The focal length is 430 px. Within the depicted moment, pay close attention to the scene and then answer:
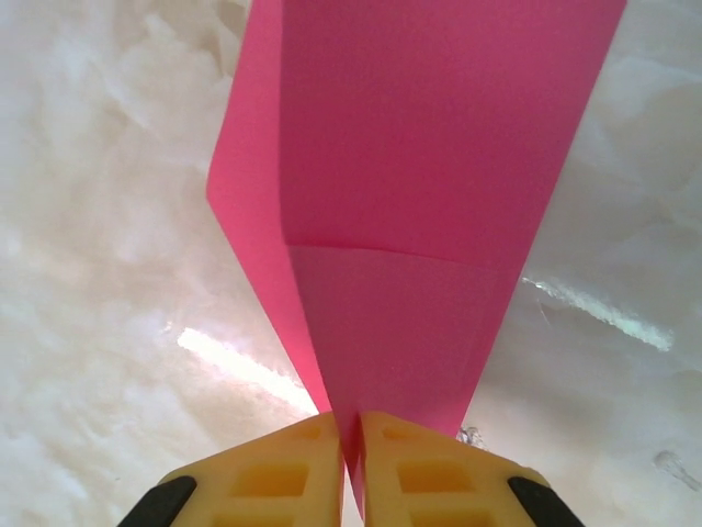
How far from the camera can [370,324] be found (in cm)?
12.5

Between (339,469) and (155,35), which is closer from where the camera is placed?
(339,469)

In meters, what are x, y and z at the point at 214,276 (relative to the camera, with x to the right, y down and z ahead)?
(-0.042, 0.002, 0.133)

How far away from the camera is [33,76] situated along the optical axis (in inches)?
5.20

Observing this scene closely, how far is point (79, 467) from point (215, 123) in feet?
0.426

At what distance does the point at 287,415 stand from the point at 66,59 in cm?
12.9

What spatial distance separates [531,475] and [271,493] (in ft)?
0.134

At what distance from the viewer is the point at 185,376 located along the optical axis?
0.460 ft

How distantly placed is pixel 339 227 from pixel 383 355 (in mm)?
39

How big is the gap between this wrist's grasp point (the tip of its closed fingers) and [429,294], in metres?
0.045

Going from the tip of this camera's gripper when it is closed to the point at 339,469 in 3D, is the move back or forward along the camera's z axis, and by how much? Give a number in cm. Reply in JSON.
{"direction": "back", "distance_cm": 2.5}

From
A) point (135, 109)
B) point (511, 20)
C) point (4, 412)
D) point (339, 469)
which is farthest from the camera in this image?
point (4, 412)

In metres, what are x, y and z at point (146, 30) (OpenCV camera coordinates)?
(-0.060, -0.069, 0.125)

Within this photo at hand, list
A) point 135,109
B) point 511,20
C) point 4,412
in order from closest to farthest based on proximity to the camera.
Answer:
point 511,20, point 135,109, point 4,412

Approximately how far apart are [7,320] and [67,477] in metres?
0.060

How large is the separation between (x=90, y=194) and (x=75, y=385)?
6.6cm

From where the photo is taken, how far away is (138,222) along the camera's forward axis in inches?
5.29

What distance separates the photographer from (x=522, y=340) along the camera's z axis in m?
0.121

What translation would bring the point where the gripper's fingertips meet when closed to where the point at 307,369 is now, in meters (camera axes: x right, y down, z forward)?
(-0.014, -0.004, 0.040)

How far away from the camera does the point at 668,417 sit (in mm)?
118

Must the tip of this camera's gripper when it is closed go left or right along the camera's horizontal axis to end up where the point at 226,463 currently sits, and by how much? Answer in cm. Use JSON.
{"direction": "left", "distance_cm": 2.0}

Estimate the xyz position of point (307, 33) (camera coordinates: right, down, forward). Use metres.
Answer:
(-0.012, -0.064, 0.117)

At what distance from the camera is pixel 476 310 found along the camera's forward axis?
0.121 meters

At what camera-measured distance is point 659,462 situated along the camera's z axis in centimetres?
12.0

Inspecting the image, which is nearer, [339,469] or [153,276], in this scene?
[339,469]

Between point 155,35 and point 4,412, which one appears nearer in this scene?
point 155,35

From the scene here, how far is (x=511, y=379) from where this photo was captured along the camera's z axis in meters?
0.123
